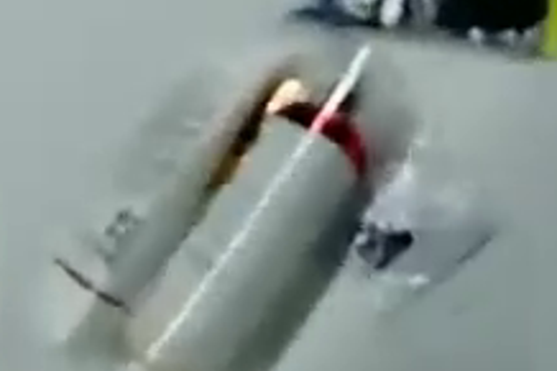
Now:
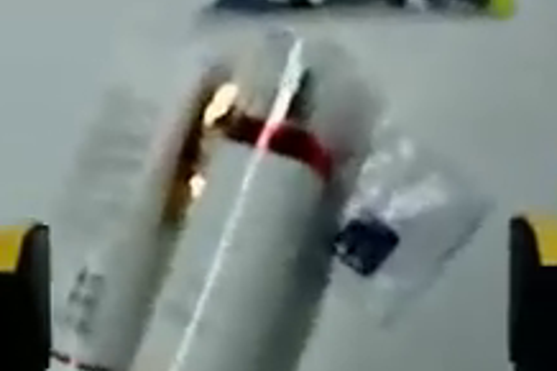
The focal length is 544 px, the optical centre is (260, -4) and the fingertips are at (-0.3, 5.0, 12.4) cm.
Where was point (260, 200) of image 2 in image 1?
[303, 175]
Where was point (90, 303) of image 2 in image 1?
[123, 240]
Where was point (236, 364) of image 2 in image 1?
[242, 319]
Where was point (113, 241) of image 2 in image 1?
[159, 193]
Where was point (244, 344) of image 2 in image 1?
[252, 302]
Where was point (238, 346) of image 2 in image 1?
[247, 303]
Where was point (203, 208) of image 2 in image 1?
[247, 178]
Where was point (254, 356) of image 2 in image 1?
[259, 317]
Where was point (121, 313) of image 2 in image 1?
[149, 254]
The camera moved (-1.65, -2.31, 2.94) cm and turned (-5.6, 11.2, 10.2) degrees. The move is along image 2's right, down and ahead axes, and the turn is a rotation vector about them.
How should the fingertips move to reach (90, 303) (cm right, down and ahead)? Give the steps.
Same point in image 1: (123, 240)
Lens distortion: too large to triangulate
Depth ≈ 18.5 cm
Right of the camera ≈ -6.8 cm
Down from the camera ≈ 12.3 cm
Offset = (right, down, depth) - fingertips = (-6.8, 12.3, 18.5) - (-0.3, 5.0, 12.4) = (-6.5, 7.3, 6.1) cm
Would closing now pinch that exact spot? no
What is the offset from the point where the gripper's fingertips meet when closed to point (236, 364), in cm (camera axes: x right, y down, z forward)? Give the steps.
Same point in image 1: (242, 319)
Lens distortion: too large to triangulate
Depth ≈ 16.6 cm
Right of the camera ≈ -0.9 cm
Down from the camera ≈ 13.5 cm
Offset = (right, down, depth) - fingertips = (-0.9, 13.5, 16.6) - (-0.3, 5.0, 12.4) = (-0.6, 8.5, 4.2) cm
Would closing now pinch that exact spot? no
